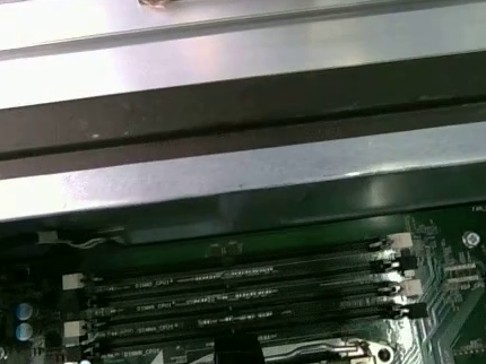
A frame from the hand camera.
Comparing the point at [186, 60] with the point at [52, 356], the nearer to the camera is the point at [52, 356].
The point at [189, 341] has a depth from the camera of 205 millimeters.
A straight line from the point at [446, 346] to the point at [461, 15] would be 190 millimeters long.
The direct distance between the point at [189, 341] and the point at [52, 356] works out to 64 millimeters.
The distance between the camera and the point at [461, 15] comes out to 275 millimeters.
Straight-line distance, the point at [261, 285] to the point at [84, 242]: 83 millimeters.
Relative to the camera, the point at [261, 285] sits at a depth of 211 millimeters.
